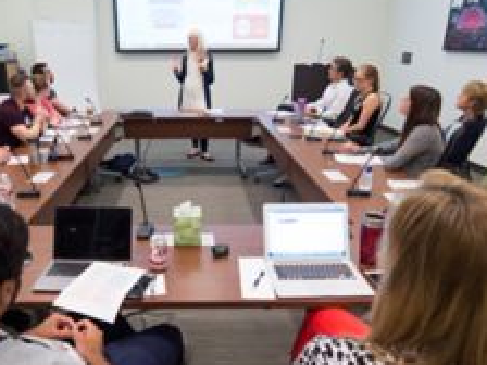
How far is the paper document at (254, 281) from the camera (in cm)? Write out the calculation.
Opposite edges: (256, 256), (256, 300)
Physical size ≈ 15.5 cm
Apparent size = 300 - 256 = 44 px
Focal length ≈ 460 px
Distance from the camera = focal length · physical size / apparent size = 460 · 15.5 / 44 = 162.0 cm
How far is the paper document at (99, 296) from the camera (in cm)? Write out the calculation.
Opposite edges: (52, 304), (145, 271)
Physical size ≈ 33.3 cm
Apparent size = √((145 - 52)² + (304 - 271)²) = 99 px
Distance from the camera = focal length · physical size / apparent size = 460 · 33.3 / 99 = 154.7 cm
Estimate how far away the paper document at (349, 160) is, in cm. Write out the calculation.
Opposite edges: (333, 157), (367, 159)
Physical size ≈ 24.9 cm
Apparent size = √((367 - 333)² + (159 - 157)²) = 34 px
Distance from the camera = focal length · physical size / apparent size = 460 · 24.9 / 34 = 336.9 cm
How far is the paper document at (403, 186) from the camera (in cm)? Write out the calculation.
Opposite edges: (387, 184), (419, 184)
Physical size ≈ 19.2 cm
Apparent size = 419 - 387 = 32 px
Distance from the camera = focal length · physical size / apparent size = 460 · 19.2 / 32 = 276.0 cm
